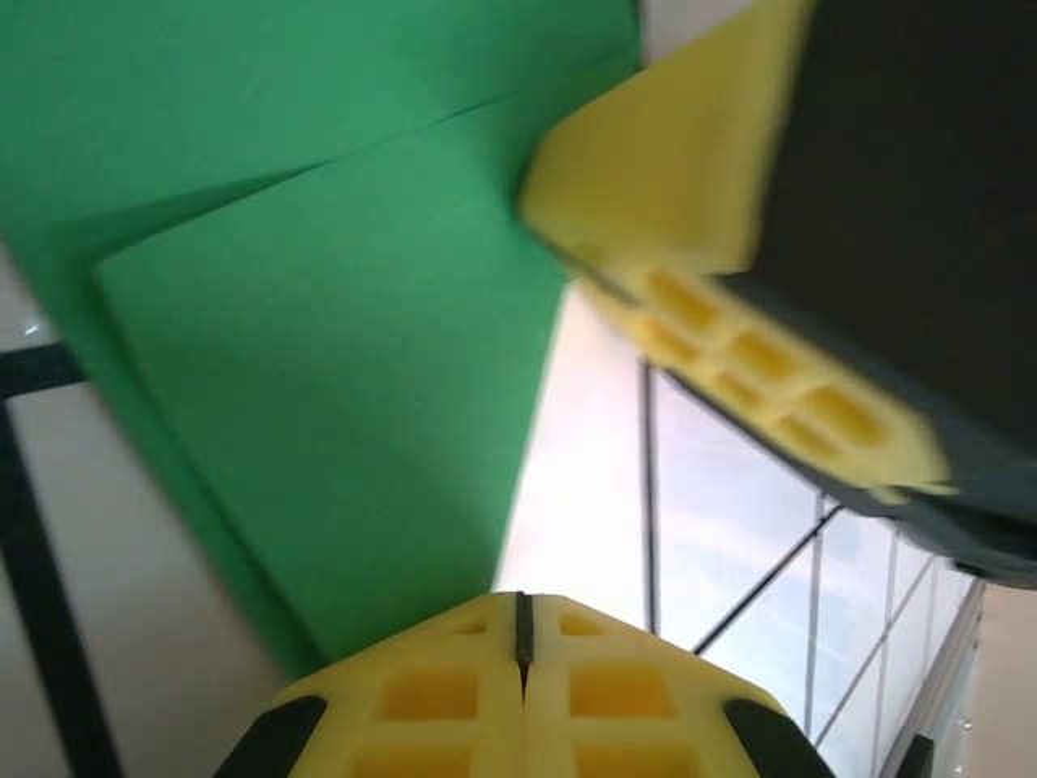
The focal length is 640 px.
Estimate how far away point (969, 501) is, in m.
0.074
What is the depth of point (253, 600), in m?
0.074
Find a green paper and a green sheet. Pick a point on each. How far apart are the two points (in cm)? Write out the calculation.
Green paper: pixel (336, 336), depth ≈ 7.7 cm
Green sheet: pixel (153, 114), depth ≈ 6.0 cm
Gap in the image plane ≈ 2.3 cm
Depth gap = 7.7 - 6.0 = 1.7 cm
Straight-line distance = √(gap in the image plane² + depth gap²) = √(2.3² + 1.7²) = 2.9 cm
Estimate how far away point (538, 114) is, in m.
0.096
